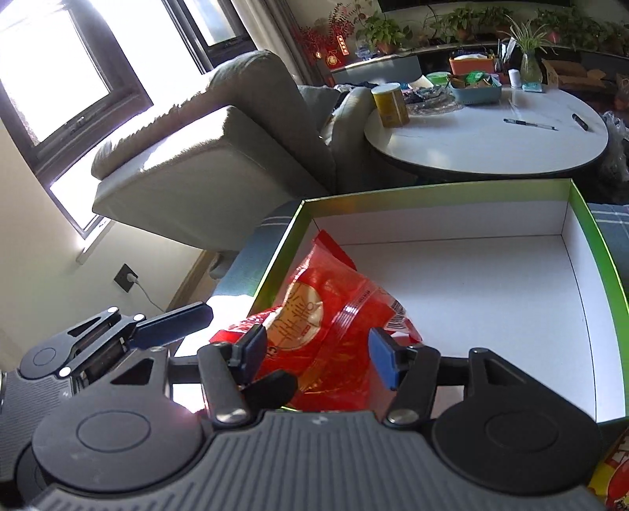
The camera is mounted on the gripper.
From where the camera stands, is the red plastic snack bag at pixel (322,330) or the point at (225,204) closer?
red plastic snack bag at pixel (322,330)
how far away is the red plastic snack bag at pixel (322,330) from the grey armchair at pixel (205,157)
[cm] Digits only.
34.5
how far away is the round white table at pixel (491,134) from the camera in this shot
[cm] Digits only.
55.0
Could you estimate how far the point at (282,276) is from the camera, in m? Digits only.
0.259
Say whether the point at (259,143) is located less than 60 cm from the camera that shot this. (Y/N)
Y
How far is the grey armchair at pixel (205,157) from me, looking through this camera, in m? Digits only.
0.398
